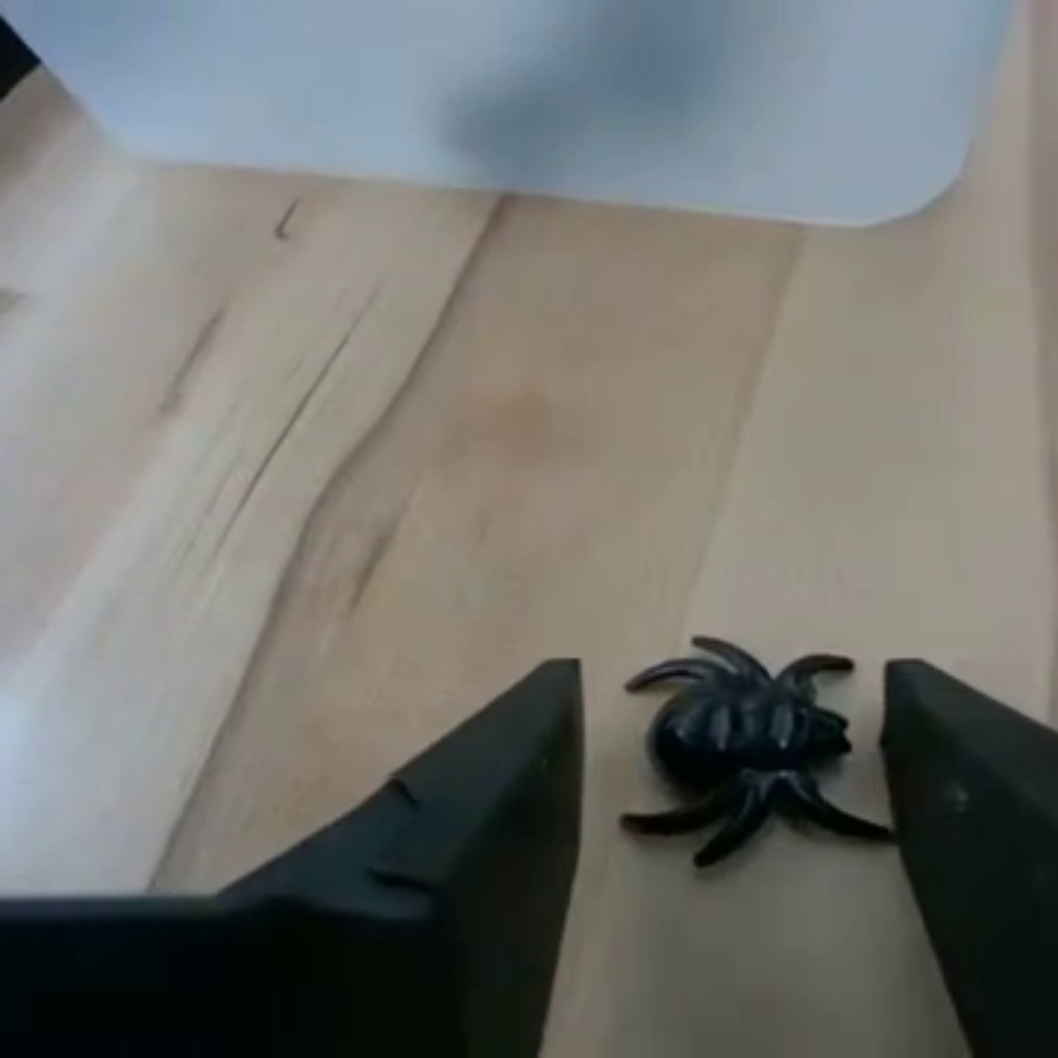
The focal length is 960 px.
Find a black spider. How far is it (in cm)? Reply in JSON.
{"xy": [742, 736], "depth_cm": 10.9}
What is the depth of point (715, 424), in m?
0.14
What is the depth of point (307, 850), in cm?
6.4
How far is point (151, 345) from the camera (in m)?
0.16
